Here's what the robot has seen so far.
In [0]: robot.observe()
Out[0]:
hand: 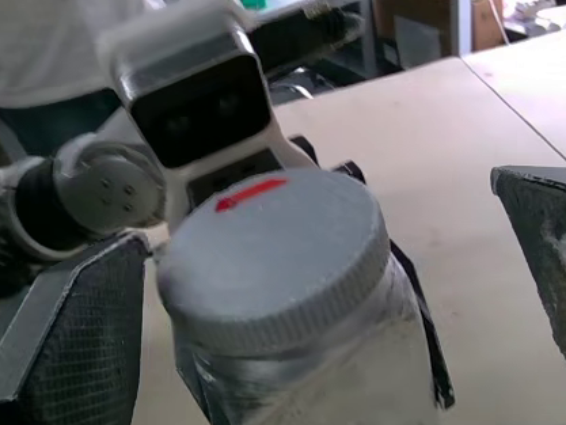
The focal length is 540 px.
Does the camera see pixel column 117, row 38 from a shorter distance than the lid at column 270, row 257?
no
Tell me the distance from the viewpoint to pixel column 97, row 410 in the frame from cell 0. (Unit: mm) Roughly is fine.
Pixel column 97, row 410 in the frame from cell 0 sits about 74 mm away.
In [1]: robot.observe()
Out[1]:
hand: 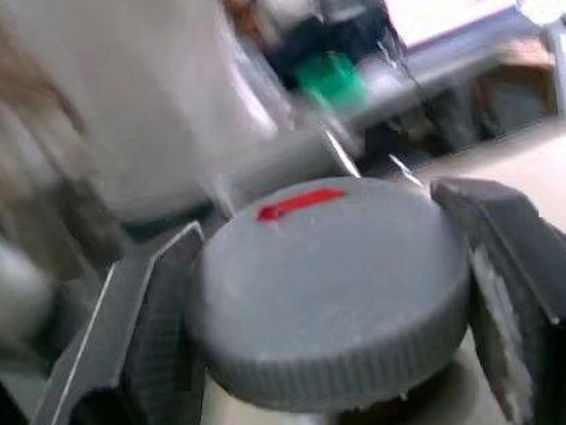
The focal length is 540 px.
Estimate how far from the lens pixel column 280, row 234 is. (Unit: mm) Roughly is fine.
95 mm.
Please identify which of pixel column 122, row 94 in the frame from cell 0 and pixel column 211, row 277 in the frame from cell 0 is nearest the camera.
Pixel column 211, row 277 in the frame from cell 0 is the nearer one.
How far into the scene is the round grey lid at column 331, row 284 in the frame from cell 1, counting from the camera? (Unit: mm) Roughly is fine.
Approximately 81 mm.
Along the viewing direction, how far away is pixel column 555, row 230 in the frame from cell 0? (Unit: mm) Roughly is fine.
It's roughly 81 mm from the lens.
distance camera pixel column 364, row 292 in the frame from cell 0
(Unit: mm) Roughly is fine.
That's 86 mm.
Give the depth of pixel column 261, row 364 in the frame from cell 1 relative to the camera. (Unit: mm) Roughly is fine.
About 73 mm.
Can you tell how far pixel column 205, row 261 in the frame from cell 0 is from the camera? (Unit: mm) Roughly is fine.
It's roughly 99 mm from the lens.
